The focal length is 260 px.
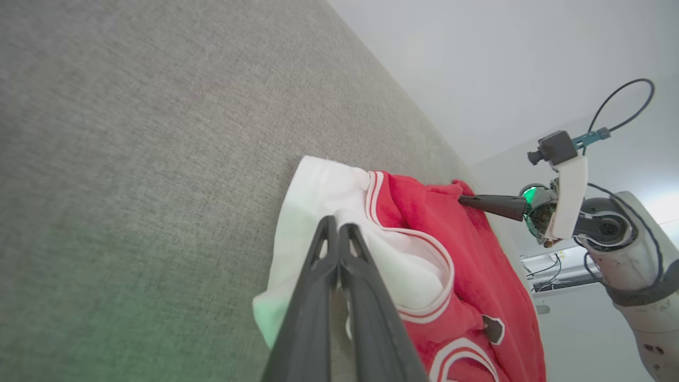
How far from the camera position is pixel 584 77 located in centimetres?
55.5

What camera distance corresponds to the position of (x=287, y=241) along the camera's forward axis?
131 mm

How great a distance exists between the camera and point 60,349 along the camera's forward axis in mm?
75

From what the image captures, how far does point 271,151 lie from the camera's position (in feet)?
0.482

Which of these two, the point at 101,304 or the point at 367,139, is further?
the point at 367,139

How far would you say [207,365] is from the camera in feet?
0.329

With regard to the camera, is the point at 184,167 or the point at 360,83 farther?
the point at 360,83

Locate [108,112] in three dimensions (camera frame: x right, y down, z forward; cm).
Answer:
(-9.0, -2.7, 10.1)

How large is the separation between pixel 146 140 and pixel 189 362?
0.089 m

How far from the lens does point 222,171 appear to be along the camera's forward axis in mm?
124

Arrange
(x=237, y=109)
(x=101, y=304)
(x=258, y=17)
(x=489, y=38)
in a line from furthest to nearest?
(x=489, y=38) > (x=258, y=17) > (x=237, y=109) > (x=101, y=304)

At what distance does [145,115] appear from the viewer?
0.110 metres

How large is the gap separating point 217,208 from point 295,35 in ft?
0.516

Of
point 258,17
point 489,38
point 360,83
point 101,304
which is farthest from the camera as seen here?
point 489,38

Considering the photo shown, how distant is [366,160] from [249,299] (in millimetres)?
129

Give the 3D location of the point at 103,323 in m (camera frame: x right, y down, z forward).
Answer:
(-0.077, 0.047, 0.083)

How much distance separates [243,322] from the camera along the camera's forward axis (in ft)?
0.366

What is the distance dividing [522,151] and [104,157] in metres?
0.902

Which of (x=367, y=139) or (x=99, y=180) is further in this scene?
(x=367, y=139)

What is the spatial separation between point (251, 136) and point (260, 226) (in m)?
0.049

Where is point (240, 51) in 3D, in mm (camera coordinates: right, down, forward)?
(-59, -79, 160)

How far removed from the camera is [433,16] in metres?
0.491
